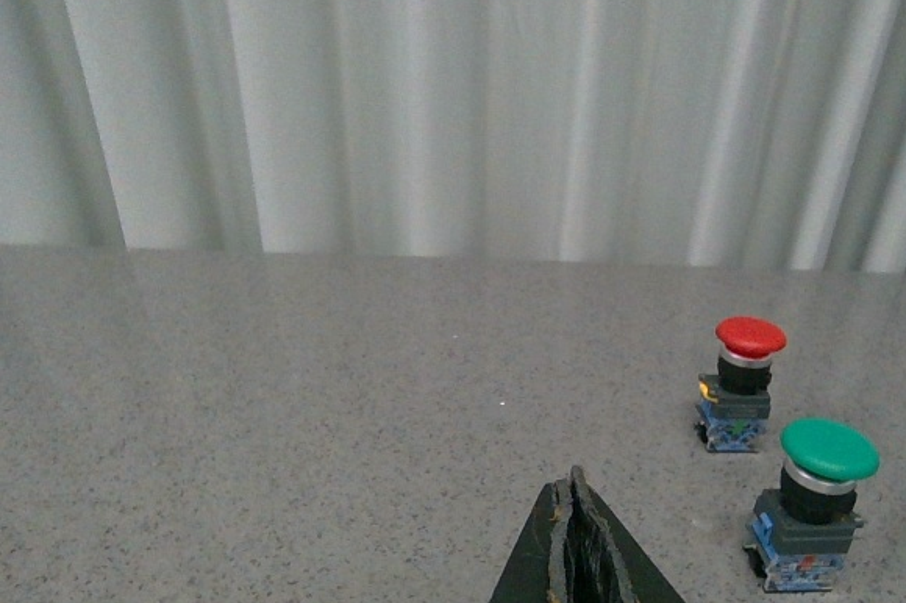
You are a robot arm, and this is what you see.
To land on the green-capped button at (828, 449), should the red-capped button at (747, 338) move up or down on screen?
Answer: Down.
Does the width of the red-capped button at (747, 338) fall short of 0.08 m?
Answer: Yes.
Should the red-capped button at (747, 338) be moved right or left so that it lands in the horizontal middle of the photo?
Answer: Left.
